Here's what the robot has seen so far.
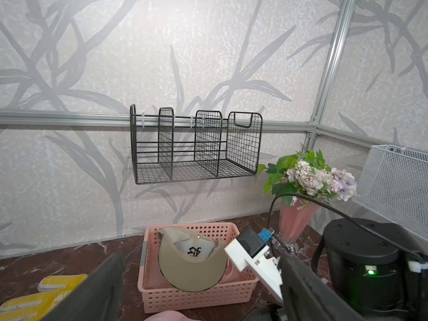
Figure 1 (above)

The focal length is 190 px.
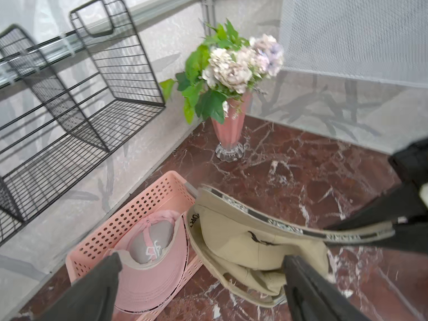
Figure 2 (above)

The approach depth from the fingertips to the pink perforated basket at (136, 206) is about 12.4 in.
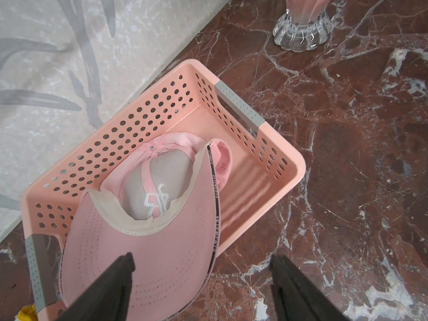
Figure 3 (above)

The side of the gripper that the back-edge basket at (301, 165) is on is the right.
